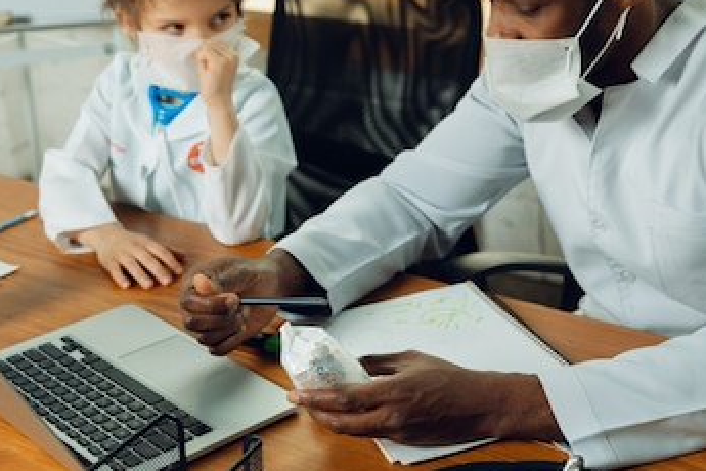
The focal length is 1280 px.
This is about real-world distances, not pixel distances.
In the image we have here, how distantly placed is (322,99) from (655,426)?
1.17m

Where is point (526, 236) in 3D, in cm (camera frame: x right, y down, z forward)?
(42, 0, 310)

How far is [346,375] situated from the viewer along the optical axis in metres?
1.16

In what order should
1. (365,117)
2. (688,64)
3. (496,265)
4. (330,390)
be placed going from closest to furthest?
(330,390), (688,64), (496,265), (365,117)

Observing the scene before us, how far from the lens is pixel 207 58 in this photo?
1737mm

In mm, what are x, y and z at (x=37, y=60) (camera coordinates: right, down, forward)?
(-745, -414, 3011)

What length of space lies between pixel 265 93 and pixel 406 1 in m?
0.30

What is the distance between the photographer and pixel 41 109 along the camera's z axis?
151 inches

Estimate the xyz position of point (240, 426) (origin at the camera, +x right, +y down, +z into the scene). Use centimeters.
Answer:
(-10, 18, 120)

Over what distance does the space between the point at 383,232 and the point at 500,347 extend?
0.30 meters

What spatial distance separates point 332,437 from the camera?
1.19 m

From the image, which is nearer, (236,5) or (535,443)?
(535,443)

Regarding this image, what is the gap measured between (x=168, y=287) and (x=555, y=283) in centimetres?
155

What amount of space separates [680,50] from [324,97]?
0.89 m

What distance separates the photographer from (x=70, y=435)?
1.21m

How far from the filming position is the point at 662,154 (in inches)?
56.4

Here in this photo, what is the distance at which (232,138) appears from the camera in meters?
1.73

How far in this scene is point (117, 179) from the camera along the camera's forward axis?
1896mm

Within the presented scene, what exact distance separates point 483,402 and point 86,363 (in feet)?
1.41

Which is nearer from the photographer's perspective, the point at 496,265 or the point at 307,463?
the point at 307,463

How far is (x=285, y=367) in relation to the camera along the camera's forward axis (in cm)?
122

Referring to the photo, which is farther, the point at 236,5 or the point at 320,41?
the point at 320,41

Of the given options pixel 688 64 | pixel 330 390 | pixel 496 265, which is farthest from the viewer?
pixel 496 265
